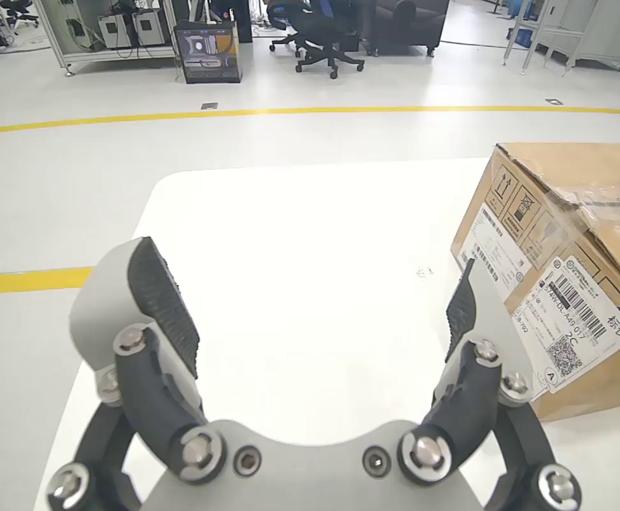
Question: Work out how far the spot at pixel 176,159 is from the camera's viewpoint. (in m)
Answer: about 1.716 m

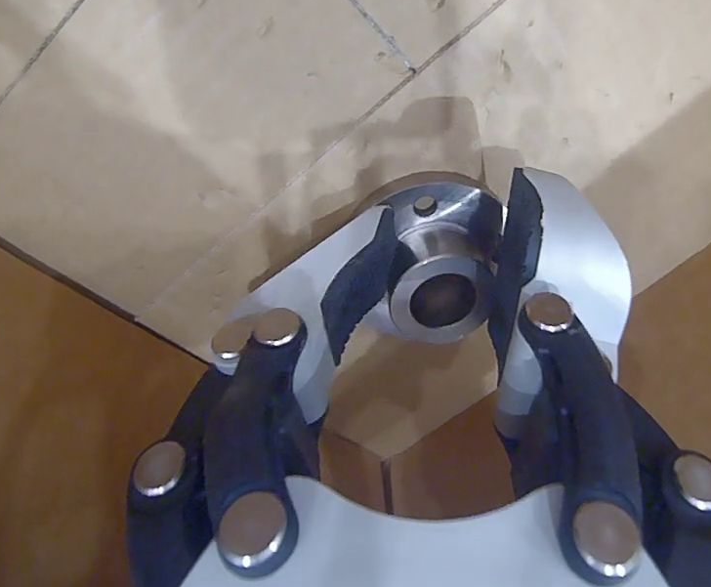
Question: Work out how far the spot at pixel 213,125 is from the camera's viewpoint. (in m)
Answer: about 0.124 m

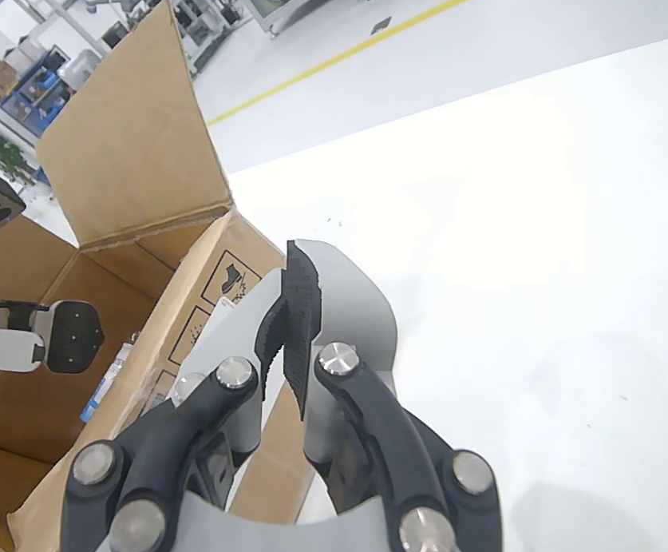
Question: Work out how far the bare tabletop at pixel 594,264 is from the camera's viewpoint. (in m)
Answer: about 0.251 m

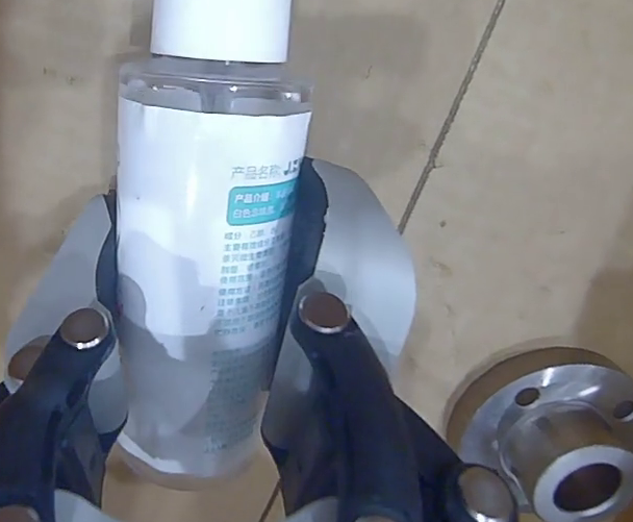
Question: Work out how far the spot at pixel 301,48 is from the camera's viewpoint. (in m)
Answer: about 0.111 m

